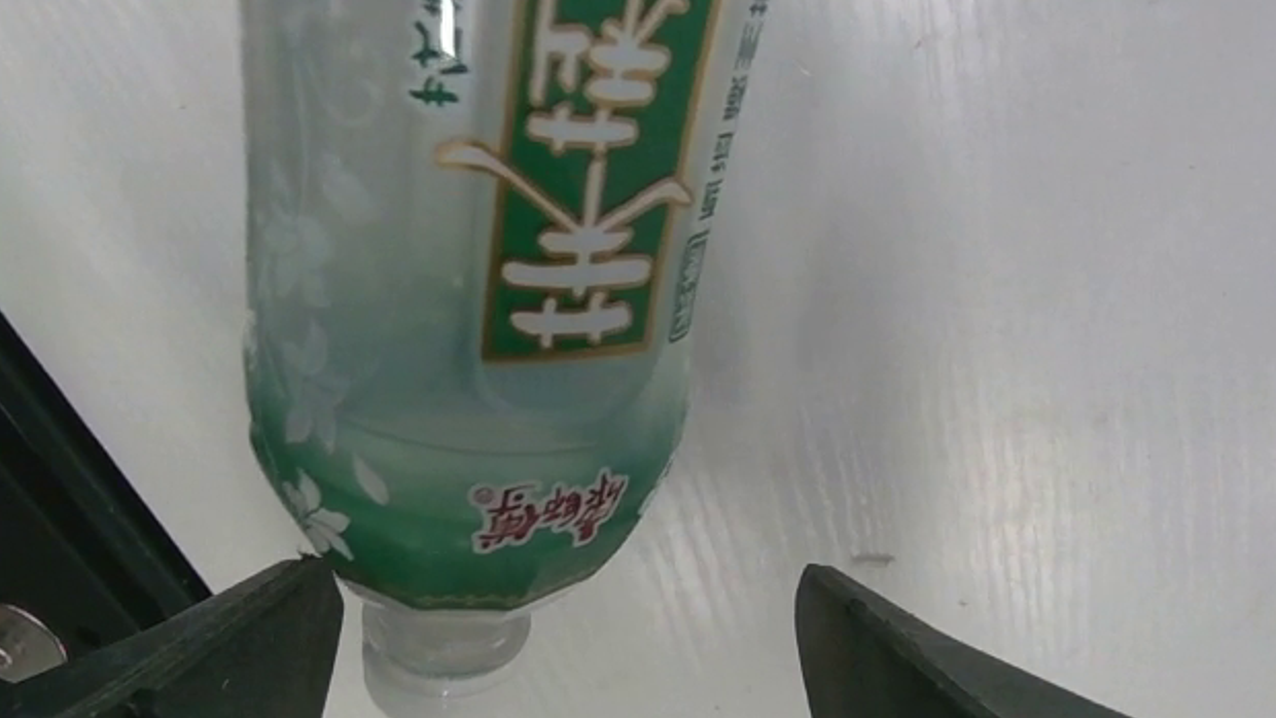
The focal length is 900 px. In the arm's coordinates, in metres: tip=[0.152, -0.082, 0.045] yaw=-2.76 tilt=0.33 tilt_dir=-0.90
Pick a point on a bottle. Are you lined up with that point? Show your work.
Bottle: pixel (490, 116)
Where the gripper would land: (588, 459)
Offset right in the picture ≈ -0.002 m
Offset up in the picture ≈ 0.077 m
Picture right, in the arm's axes = (cos(yaw), sin(yaw)) = (cos(-2.76), sin(-2.76)) = (-0.928, -0.372)
Picture up, in the arm's axes = (-sin(yaw), cos(yaw)) = (0.372, -0.928)
Move = offset right × picture right + offset up × picture up = -0.002 × (-0.928, -0.372) + 0.077 × (0.372, -0.928) = (0.030, -0.071) m
Goal = tip + move = (0.152, -0.082) + (0.030, -0.071) = (0.182, -0.153) m
Distance to move = √(0.030² + (-0.071)²) = 0.077 m
Lined up (within 0.02 m)? 0.077 ≥ 0.02, so no
